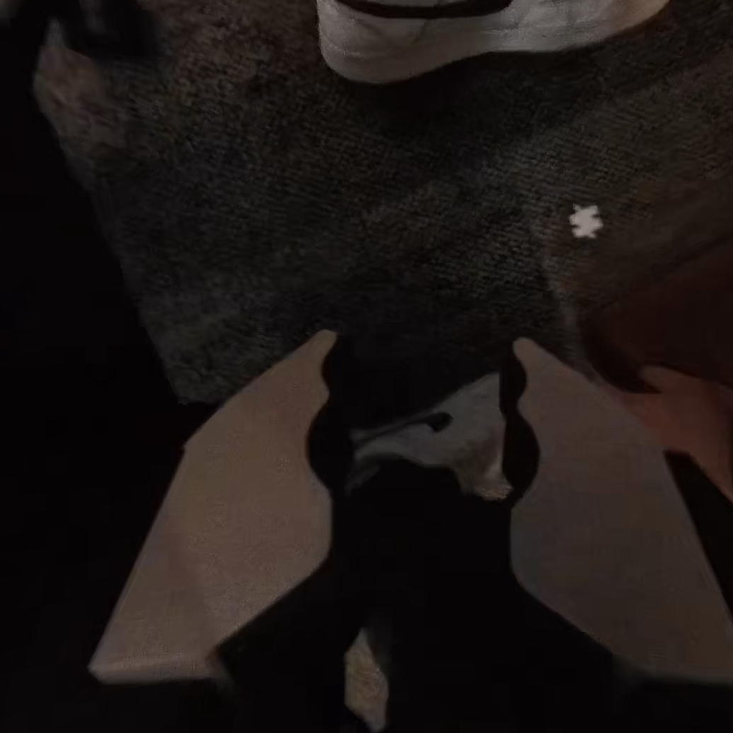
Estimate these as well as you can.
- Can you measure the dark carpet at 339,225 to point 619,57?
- Approximately 33.0 centimetres.
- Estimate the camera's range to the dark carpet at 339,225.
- Approximately 59.1 centimetres.
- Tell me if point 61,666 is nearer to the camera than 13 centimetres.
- Yep.
